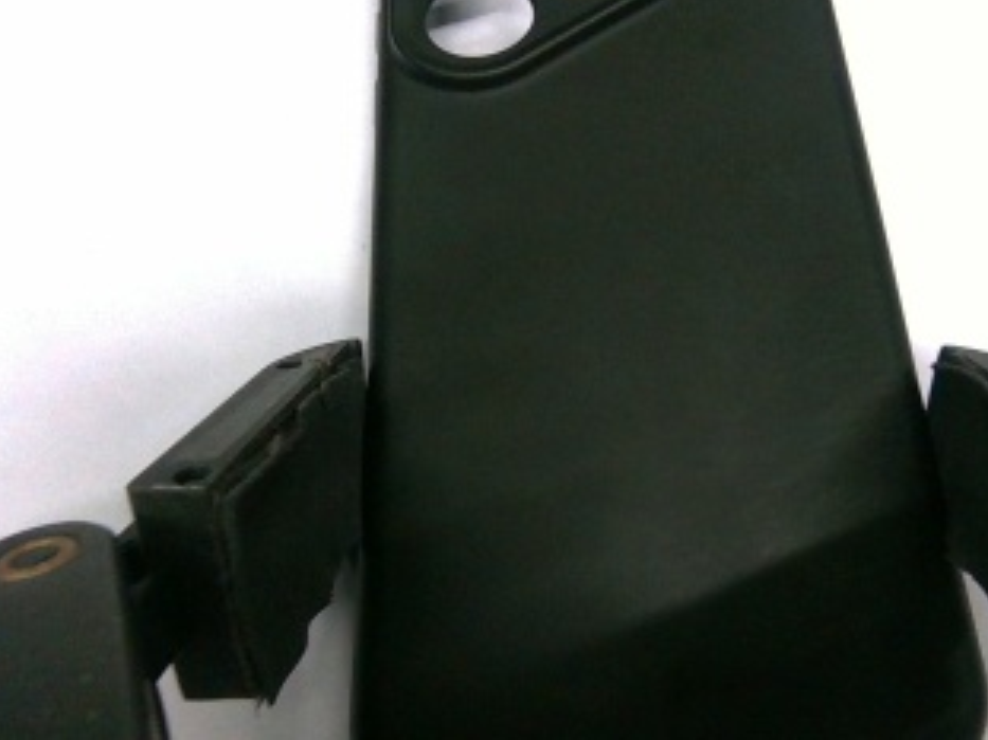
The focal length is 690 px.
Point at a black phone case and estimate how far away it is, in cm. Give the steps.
Position in the image: (659, 573)
Endpoints: (373, 358), (910, 358)
Span in pixels = 910 - 373 = 537 px
Physical span ≈ 7.0 cm
Distance = focal length × physical span / span in pixels = 690 × 7.0 / 537 = 9.0 cm
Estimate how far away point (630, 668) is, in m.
0.081
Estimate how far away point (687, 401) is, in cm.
8.6
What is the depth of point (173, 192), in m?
0.133
